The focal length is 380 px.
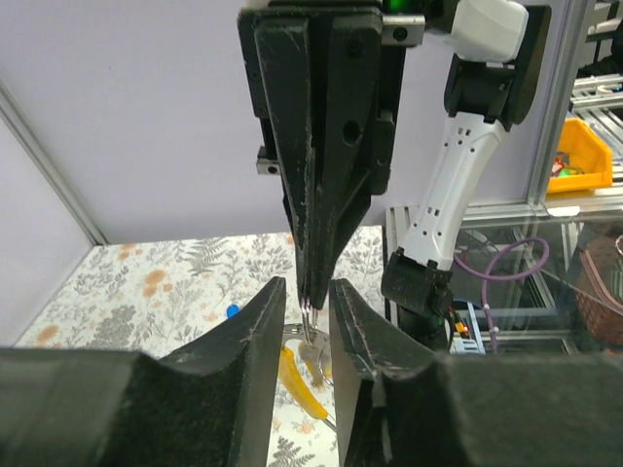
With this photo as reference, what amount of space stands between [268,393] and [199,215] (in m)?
0.838

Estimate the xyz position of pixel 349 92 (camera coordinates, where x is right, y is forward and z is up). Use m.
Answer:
(0.014, 0.152, 0.059)

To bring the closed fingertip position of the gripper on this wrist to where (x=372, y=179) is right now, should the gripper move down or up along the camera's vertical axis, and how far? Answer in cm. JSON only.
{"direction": "up", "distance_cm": 5.1}

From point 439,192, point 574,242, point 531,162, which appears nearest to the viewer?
point 439,192

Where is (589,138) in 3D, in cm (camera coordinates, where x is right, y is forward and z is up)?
(57.0, 77.4, 20.8)

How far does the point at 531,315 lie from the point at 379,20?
567 millimetres

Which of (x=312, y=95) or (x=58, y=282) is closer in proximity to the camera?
(x=312, y=95)

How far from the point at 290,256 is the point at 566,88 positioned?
0.561m

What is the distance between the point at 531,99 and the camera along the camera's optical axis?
0.454 meters

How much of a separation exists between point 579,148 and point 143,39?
0.895 metres

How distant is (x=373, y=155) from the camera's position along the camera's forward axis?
0.643ft

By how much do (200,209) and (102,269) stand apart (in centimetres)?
25.6

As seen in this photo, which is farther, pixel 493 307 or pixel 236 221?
pixel 236 221

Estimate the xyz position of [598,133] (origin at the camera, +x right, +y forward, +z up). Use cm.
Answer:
(69.5, 91.3, 25.7)

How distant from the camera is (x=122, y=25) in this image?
2.105ft

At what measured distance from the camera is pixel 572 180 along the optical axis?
2.435ft

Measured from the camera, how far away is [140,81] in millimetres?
702

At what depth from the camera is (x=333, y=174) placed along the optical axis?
0.535 ft

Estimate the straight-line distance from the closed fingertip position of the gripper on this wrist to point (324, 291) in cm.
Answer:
2.5

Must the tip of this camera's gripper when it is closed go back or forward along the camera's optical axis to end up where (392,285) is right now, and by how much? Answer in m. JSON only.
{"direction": "forward", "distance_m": 0.351}

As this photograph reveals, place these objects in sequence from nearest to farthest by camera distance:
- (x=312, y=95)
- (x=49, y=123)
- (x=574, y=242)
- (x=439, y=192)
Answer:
(x=312, y=95)
(x=439, y=192)
(x=574, y=242)
(x=49, y=123)

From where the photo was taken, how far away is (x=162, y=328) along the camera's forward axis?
683 mm

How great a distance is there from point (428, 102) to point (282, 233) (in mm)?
393

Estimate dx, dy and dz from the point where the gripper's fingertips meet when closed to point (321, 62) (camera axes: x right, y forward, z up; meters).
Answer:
(0.007, 0.003, 0.090)

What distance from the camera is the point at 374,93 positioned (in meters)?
0.167

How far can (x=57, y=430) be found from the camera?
29mm

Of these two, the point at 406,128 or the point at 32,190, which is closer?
the point at 406,128
